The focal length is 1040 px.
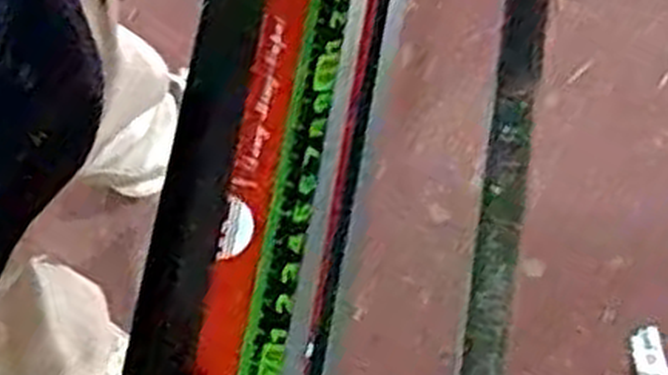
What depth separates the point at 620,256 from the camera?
4.750 ft

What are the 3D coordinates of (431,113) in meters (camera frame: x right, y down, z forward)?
(0.135, -0.103, 1.433)

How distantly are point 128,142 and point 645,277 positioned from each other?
30.66 inches

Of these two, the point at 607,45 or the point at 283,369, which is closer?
the point at 283,369

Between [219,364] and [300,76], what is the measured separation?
0.10 meters

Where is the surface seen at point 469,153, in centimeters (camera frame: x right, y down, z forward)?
(18.7, -4.7, 142.6)

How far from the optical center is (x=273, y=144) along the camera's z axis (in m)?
0.36

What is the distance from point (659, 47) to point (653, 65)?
1.20 inches

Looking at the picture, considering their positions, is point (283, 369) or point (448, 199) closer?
point (283, 369)

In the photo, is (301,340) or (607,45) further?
(607,45)

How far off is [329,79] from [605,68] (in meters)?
1.23

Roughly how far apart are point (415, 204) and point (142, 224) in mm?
369

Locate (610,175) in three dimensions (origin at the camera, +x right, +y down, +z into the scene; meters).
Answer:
(0.397, -0.018, 1.481)

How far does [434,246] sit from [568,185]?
22.1 cm

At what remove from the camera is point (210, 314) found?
13.59 inches

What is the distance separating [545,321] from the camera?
4.615 feet

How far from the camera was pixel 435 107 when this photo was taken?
1.43m

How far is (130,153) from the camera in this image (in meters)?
1.05

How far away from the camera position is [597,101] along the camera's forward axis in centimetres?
150.7

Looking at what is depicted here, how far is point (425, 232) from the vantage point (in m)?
1.43

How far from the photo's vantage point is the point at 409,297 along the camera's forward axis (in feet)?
4.66
